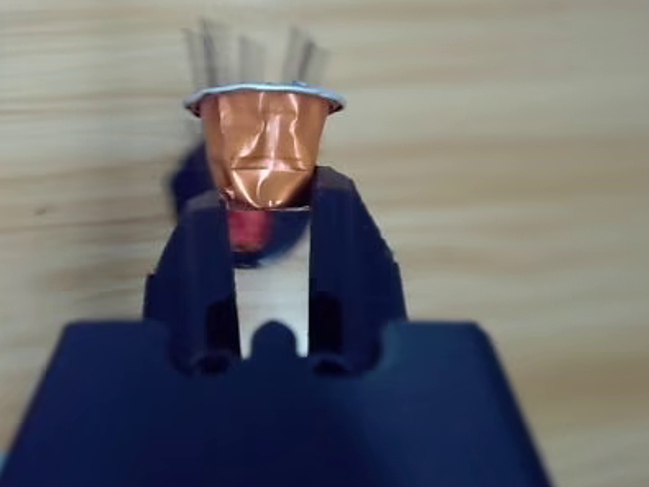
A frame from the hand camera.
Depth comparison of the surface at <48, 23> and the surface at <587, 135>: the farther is the surface at <587, 135>.
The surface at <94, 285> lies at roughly 340 mm from the camera.
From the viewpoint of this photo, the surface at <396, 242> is 392 mm away.
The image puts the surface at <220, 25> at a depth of 379 mm.
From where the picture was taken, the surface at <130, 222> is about 350 mm away.
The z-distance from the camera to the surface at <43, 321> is 331 mm.
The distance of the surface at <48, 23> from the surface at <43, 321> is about 229 mm.
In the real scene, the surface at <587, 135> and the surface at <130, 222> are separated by 384 mm, point to point.
